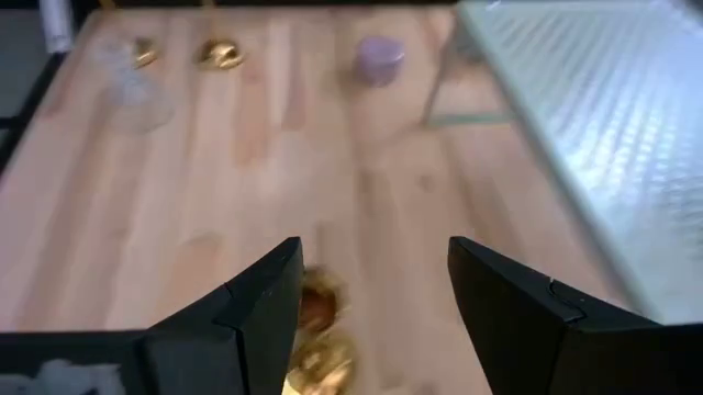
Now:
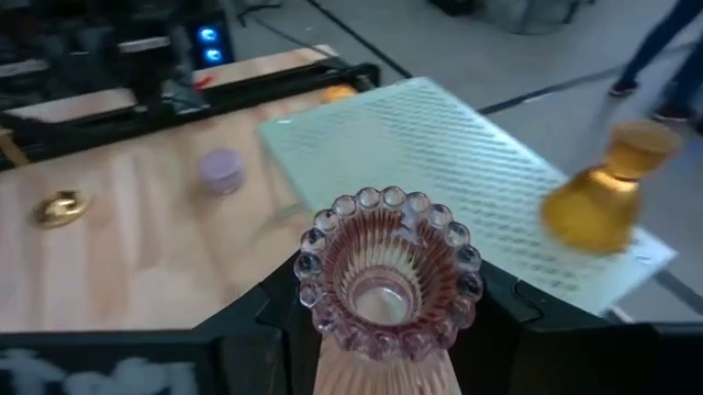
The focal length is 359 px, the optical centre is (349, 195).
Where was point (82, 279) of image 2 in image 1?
[231, 122]
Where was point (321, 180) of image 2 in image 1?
[532, 76]
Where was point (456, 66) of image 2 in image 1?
hidden
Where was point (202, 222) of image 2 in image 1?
[349, 105]
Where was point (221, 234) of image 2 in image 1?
[365, 122]
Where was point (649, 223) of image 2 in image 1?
out of view
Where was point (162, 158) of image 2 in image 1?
[319, 33]
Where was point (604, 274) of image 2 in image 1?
out of view
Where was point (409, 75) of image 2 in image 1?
hidden
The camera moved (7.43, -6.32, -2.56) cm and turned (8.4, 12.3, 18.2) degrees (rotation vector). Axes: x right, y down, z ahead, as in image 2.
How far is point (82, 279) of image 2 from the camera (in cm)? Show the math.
Same point in image 1: (231, 122)
Lens distortion: small
Without the rotation = (231, 122) rotated by (-8.4, -12.3, -18.2) degrees = (130, 227)
Shift in y = 227 - 279 = -52 px
Pixels from centre = 227 - 195 = 32 px
Depth = (focal length * move down - pixels from centre * move ahead) / shift = (359 * (-6.32) - 32 * (-2.56)) / (-52) = (-2268.88 - (-81.92)) / (-52) = -2186.96 / (-52) = 42.1 cm
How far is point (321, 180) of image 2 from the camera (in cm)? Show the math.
Same point in image 1: (532, 76)
Lens distortion: small
Without the rotation = (532, 76) rotated by (-8.4, -12.3, -18.2) degrees = (407, 104)
Shift in x = 407 - 321 = 86 px
Pixels from centre = 407 - 349 = 58 px
Depth = (focal length * move right - pixels from centre * move ahead) / shift = (359 * 7.43 - 58 * (-2.56)) / 86 = (2667.37 - (-148.48)) / 86 = 2815.85 / 86 = 32.7 cm
